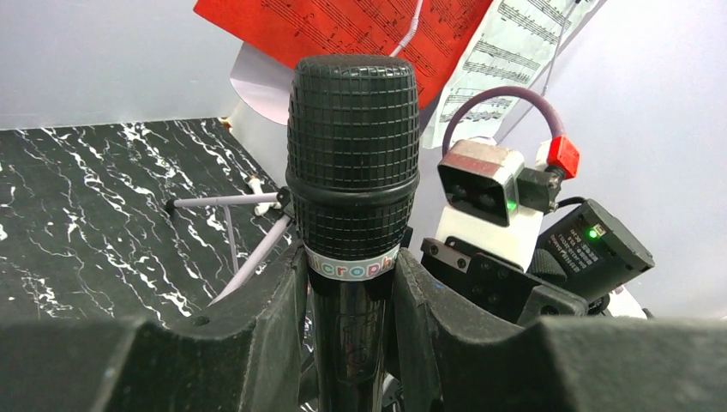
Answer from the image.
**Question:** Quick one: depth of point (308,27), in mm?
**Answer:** 236 mm.

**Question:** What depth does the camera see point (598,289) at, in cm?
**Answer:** 23.2 cm.

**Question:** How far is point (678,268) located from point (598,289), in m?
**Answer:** 0.565 m.

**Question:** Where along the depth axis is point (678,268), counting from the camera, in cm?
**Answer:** 62.8 cm.

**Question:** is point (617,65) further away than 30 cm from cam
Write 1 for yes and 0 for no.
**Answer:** 1

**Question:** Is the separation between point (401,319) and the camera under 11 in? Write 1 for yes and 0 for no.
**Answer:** 1

